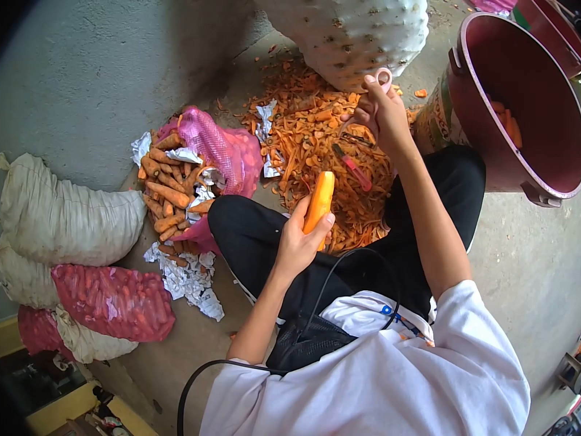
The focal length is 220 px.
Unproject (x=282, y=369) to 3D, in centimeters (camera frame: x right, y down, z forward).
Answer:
(-1.7, 25.3, 31.1)

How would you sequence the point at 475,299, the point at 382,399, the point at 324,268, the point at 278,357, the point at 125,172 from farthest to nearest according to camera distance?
the point at 125,172 > the point at 324,268 > the point at 278,357 > the point at 475,299 > the point at 382,399

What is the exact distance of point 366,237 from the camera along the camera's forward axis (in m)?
0.742

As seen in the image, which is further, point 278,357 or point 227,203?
point 227,203

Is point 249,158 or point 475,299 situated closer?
point 475,299

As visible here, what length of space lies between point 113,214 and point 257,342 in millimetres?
915

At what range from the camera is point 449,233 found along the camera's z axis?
0.254 m

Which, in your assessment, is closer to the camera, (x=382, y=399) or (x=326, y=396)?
(x=382, y=399)

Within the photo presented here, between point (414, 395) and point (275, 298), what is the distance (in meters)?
0.241

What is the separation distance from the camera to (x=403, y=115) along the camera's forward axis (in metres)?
0.261

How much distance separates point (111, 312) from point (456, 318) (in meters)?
1.144

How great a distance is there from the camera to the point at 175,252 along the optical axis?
37.33 inches

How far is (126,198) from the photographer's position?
89.7 centimetres

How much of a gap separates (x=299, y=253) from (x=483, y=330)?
278mm

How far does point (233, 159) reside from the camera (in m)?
0.629

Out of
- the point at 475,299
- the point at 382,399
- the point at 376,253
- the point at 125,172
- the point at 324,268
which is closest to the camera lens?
the point at 382,399

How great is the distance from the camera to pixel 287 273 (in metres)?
0.320

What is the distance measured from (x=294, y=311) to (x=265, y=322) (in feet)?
0.295

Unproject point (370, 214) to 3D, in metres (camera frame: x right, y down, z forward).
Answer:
(0.262, -0.011, 0.700)

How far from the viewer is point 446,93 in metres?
0.347

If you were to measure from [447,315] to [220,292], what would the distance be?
0.903 meters

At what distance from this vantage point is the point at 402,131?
0.264 metres

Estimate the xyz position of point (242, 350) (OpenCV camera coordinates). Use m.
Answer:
(-0.082, 0.219, 0.318)
